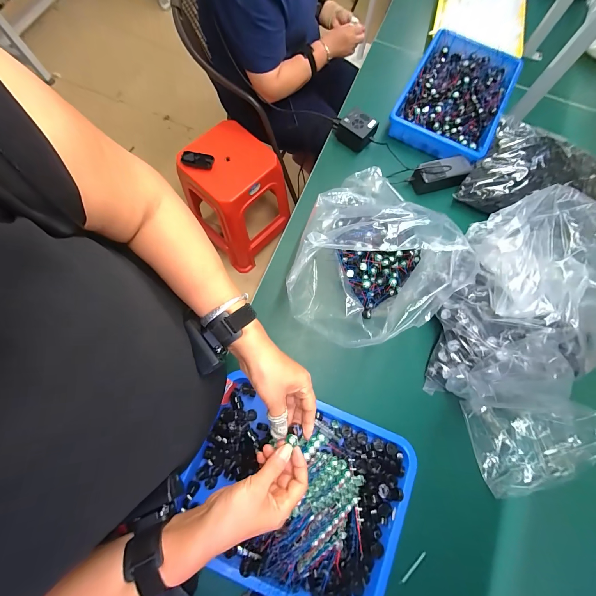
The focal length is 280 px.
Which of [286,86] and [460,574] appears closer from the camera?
[460,574]

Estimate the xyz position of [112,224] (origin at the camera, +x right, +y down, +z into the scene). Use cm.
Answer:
(-16.7, -6.7, 25.0)

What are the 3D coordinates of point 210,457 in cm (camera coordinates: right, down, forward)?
(-15.5, 28.4, 49.2)

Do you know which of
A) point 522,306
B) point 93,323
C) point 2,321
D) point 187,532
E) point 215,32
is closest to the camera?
point 2,321

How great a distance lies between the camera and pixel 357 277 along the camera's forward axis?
0.560 metres

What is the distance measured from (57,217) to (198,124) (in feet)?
6.307

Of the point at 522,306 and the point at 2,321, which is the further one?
the point at 522,306

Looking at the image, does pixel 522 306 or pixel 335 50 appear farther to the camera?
pixel 335 50

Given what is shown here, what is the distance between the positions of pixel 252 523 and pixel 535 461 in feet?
1.708

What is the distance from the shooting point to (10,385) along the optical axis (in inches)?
5.92

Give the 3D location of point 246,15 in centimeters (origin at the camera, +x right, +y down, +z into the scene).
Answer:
(-13.7, -75.8, 74.3)

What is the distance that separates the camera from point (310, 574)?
0.443 m

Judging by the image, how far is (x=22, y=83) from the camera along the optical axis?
179 mm

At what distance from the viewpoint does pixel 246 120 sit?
107.0cm

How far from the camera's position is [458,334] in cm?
51.4

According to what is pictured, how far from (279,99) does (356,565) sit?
3.948 ft

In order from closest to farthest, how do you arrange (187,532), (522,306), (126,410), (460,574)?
(126,410) → (187,532) → (522,306) → (460,574)

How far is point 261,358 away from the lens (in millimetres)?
325

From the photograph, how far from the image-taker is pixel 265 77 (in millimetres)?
851

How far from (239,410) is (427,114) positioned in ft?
2.825

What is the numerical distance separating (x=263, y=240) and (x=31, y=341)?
3.838ft

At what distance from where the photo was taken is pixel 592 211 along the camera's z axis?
0.468m

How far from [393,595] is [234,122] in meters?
1.422
